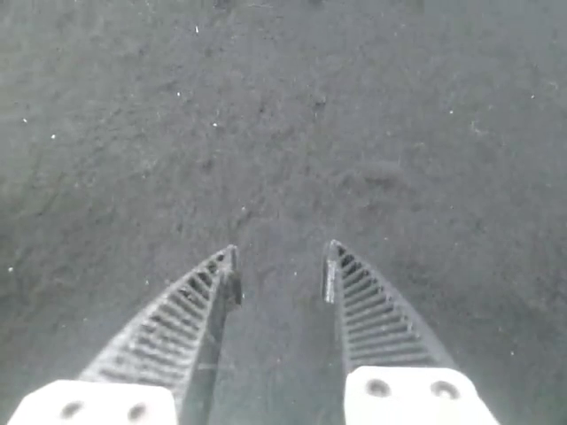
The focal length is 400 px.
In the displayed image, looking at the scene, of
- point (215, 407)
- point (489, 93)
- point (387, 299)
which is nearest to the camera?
point (387, 299)

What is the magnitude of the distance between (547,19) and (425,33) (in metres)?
0.07

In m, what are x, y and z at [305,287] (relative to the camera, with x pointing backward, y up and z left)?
(-0.176, -0.035, -0.012)

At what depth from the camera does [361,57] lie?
0.714ft

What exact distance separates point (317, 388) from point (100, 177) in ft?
0.45

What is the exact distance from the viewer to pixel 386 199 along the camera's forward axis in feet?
0.62

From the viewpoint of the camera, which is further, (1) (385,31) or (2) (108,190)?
(1) (385,31)

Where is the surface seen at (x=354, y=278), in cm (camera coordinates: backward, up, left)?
(-11.6, -2.1, -2.2)

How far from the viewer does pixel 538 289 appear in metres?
0.18

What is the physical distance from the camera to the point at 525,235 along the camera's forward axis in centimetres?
18.5

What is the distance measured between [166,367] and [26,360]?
0.12m

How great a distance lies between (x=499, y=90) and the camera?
0.21m

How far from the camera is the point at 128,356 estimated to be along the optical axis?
0.09m

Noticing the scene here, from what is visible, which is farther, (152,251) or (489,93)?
(489,93)

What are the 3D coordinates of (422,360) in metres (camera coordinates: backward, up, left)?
(-0.086, -0.033, -0.030)

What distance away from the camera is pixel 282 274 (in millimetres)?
178

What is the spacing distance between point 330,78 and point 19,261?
0.17m

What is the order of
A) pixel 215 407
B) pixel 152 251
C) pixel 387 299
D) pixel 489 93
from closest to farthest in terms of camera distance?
1. pixel 387 299
2. pixel 215 407
3. pixel 152 251
4. pixel 489 93

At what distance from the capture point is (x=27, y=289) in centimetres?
17.5

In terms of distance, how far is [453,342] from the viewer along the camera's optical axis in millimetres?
169

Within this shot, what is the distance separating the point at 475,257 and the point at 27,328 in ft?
0.64

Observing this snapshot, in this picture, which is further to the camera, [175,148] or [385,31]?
[385,31]

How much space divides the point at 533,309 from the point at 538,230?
0.04 m
